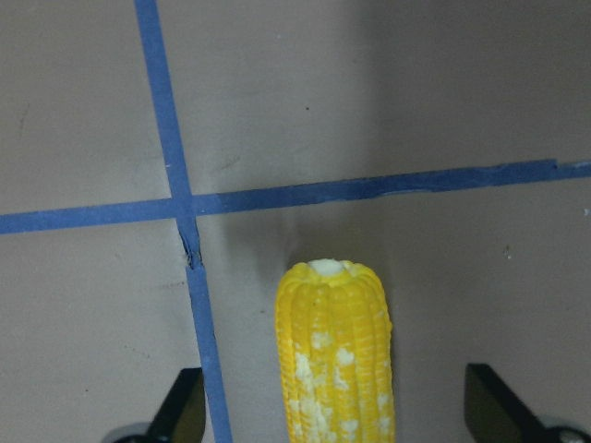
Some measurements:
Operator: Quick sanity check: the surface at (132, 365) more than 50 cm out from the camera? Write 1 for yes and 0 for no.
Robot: 0
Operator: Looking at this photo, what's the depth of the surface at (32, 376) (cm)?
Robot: about 23.5 cm
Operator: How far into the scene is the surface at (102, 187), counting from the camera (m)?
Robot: about 0.208 m
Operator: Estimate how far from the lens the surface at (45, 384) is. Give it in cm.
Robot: about 23.5 cm
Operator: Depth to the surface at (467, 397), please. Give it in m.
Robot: about 0.144 m
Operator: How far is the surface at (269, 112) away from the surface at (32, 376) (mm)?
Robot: about 193 mm
